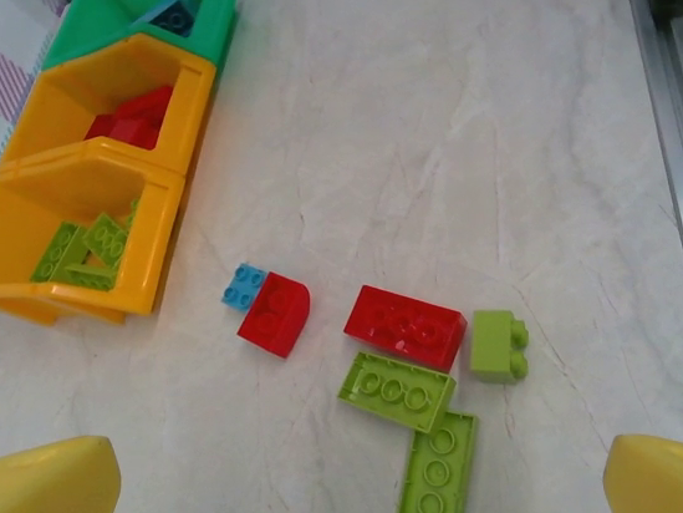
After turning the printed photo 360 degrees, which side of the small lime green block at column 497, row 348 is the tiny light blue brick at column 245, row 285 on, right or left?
left
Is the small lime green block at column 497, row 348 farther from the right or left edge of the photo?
left
